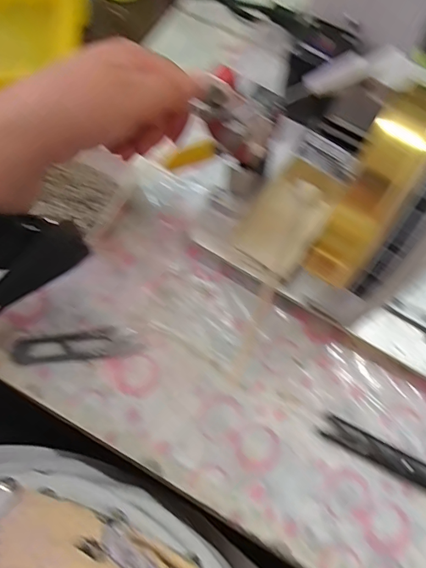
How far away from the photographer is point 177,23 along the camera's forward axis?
464 mm

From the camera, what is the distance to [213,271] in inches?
14.46

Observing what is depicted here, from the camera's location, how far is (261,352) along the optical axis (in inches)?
13.58

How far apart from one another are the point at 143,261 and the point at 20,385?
0.135 metres

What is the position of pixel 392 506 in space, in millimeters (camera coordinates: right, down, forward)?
(131, 163, 309)

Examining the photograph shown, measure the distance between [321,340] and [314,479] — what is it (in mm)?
105

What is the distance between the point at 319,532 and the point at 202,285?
0.205m

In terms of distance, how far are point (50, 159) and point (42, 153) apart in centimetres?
1.0

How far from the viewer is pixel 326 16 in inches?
12.61

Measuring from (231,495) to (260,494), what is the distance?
0.021 m

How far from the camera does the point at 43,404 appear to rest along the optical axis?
0.339 metres

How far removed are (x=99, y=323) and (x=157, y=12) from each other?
0.334 meters

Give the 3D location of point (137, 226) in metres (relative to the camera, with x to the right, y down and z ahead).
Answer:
(-0.063, -0.048, 0.378)

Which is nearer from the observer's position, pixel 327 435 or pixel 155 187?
pixel 327 435

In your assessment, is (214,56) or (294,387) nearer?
(294,387)

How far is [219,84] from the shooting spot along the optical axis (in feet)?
0.827

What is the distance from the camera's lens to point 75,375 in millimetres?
344

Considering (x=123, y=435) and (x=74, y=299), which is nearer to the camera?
(x=123, y=435)

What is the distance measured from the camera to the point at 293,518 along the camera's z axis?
30.8 centimetres

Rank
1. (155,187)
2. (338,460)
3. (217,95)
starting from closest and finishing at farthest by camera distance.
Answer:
(217,95) < (338,460) < (155,187)

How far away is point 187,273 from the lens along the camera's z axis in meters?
0.368

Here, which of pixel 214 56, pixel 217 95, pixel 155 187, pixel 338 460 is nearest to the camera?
pixel 217 95

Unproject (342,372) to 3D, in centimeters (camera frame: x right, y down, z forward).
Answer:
(10.3, 7.0, 34.1)
